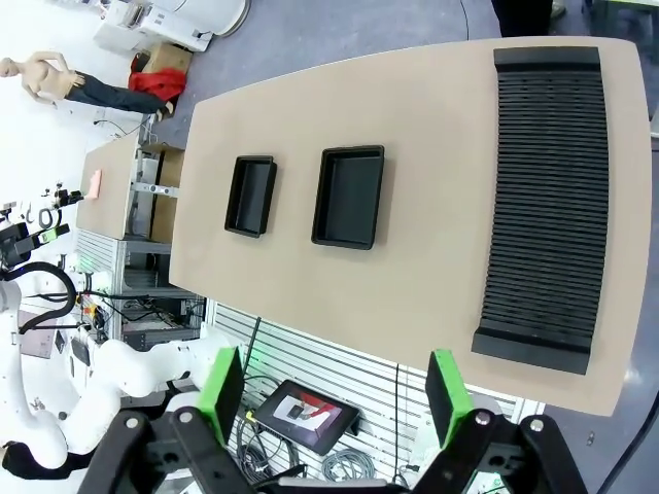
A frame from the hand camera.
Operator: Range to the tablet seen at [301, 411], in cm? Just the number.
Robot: 85.8
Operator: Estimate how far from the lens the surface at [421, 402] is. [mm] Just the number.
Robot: 732
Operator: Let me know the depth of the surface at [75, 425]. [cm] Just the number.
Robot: 72.7
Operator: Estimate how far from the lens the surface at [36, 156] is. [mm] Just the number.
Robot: 2477
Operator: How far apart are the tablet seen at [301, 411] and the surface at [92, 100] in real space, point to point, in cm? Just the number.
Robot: 299.4
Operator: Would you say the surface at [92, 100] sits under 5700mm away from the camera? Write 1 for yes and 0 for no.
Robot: 1
